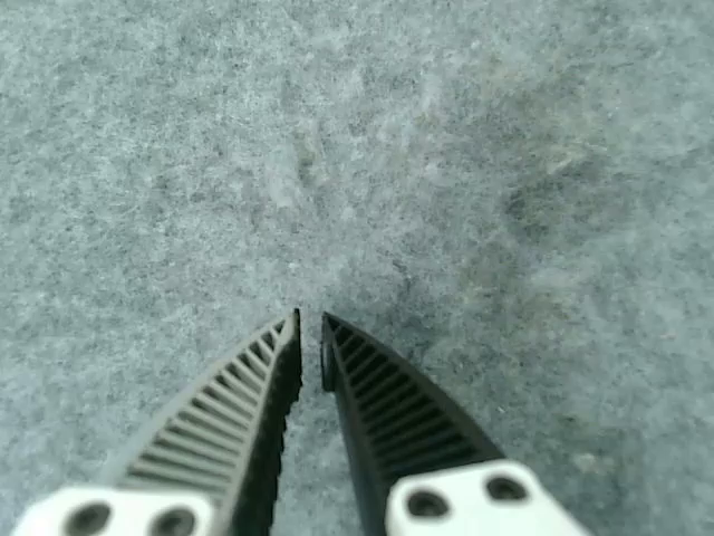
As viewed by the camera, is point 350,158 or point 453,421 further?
point 350,158

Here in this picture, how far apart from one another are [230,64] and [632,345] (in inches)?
5.82

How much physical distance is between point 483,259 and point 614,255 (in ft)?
0.125

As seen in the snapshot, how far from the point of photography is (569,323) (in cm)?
14.4

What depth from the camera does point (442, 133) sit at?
156 millimetres

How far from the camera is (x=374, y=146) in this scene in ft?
0.510

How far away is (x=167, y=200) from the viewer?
0.498ft

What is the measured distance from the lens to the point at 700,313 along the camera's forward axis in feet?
0.474

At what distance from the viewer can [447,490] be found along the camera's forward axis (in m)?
0.073

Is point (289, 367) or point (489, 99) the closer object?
point (289, 367)

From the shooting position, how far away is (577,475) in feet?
0.443

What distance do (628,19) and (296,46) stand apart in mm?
110

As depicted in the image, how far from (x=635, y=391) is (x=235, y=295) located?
11.5 centimetres

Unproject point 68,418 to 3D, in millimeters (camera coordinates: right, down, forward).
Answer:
(-78, 40, 138)

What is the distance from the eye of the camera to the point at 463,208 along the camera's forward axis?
15.1cm

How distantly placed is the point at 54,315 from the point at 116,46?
0.288 feet

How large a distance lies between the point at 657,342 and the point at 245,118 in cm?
13.8

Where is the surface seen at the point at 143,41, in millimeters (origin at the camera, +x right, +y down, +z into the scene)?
(-68, -74, 164)

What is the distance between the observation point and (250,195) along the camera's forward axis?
5.99 inches

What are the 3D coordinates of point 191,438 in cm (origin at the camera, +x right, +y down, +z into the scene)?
(-3.0, 3.0, 9.2)

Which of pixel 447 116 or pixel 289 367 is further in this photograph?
pixel 447 116
